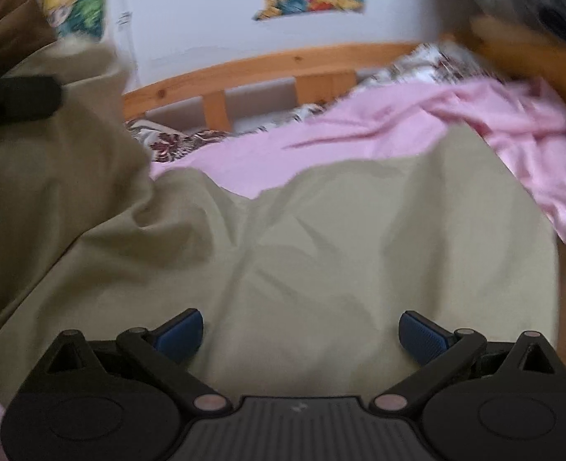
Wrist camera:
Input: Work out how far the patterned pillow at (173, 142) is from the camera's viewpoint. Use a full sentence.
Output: The patterned pillow at (173, 142) has a depth from the camera of 57.1 centimetres.
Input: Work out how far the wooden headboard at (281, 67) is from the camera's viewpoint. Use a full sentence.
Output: The wooden headboard at (281, 67) has a depth from the camera of 52.5 centimetres.
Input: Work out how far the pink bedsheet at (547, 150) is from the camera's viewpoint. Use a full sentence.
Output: The pink bedsheet at (547, 150) has a depth from the camera of 22.0 centimetres.
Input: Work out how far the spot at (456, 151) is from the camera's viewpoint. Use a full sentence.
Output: The spot at (456, 151) has a depth from the camera of 24.2 centimetres.
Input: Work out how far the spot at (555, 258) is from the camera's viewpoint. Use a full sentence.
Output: The spot at (555, 258) has a depth from the camera of 13.5 centimetres.
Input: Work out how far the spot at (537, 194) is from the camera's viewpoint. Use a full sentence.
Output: The spot at (537, 194) has a depth from the camera of 19.3 centimetres.
